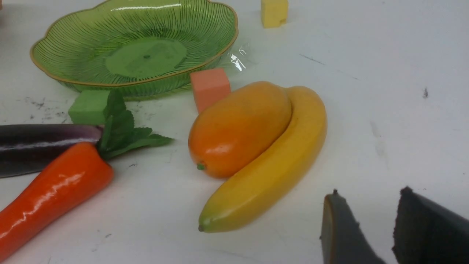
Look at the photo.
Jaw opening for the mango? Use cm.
5.9
